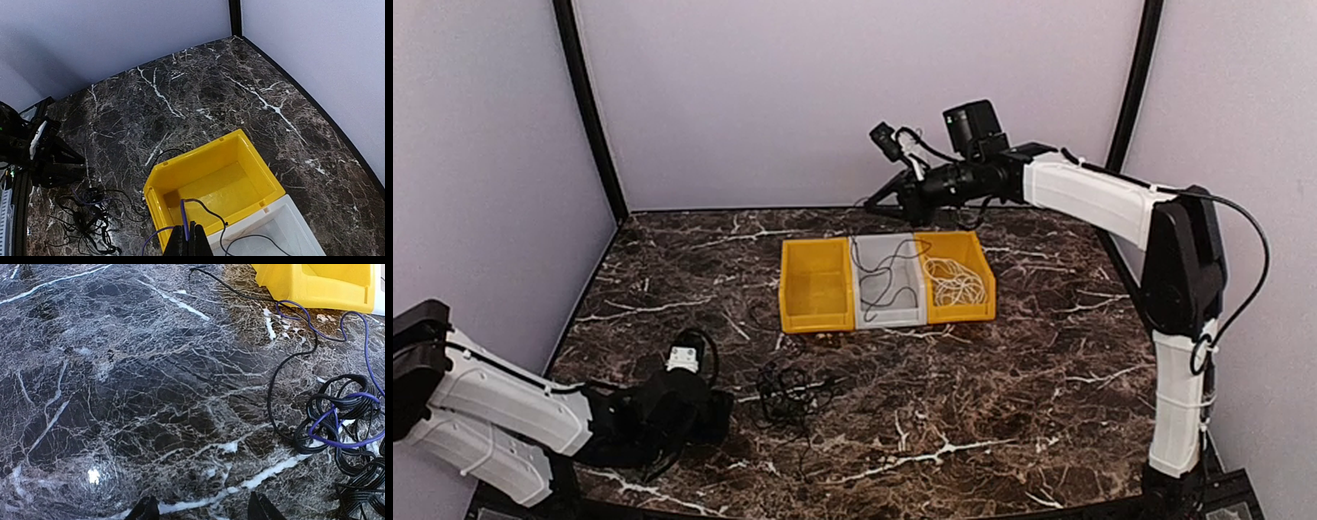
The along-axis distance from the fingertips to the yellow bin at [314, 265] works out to 9 inches.
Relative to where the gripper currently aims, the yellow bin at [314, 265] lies 6 inches to the right and 6 inches up.
